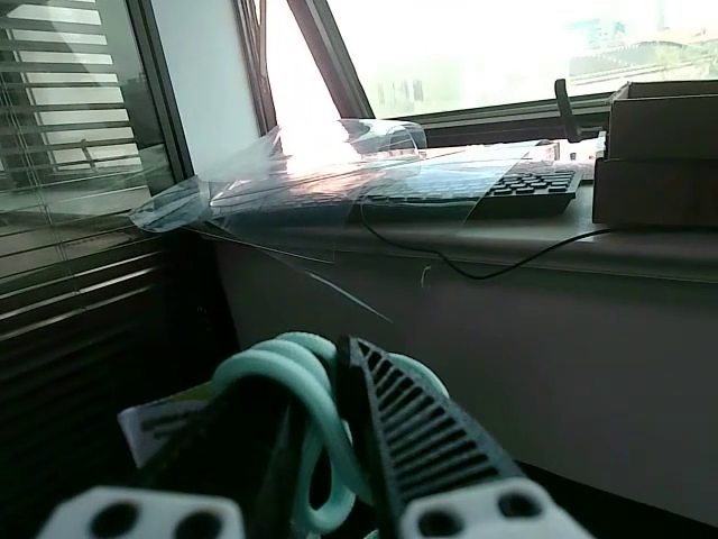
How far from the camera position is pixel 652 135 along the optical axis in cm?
37.3

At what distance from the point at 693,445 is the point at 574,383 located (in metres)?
0.105

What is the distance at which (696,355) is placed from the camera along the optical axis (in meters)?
0.410

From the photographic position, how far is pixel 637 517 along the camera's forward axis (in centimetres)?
48.2

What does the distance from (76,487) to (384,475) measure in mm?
801

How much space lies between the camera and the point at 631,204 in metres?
0.401

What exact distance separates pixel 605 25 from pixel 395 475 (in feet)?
2.617

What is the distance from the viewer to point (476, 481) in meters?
0.084

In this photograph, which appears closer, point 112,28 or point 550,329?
point 550,329

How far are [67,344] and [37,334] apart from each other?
4.2 centimetres

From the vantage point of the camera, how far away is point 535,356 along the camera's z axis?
50.3cm

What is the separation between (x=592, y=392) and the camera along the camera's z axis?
480 millimetres

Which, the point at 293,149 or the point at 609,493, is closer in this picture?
the point at 609,493

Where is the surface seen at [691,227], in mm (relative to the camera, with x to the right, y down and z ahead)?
(255, -28, 387)

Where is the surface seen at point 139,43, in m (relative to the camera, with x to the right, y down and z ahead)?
(-0.316, -0.324, 0.750)

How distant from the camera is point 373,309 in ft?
2.020

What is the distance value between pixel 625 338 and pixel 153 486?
447mm

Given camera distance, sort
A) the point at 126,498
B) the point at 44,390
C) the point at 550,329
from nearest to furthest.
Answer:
1. the point at 126,498
2. the point at 550,329
3. the point at 44,390

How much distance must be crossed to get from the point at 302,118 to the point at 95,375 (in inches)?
21.54

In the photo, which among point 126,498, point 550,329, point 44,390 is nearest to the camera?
point 126,498

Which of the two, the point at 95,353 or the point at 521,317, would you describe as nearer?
the point at 521,317

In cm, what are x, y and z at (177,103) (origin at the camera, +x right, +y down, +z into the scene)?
(-27.6, -24.9, 79.6)

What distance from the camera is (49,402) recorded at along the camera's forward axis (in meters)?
0.691
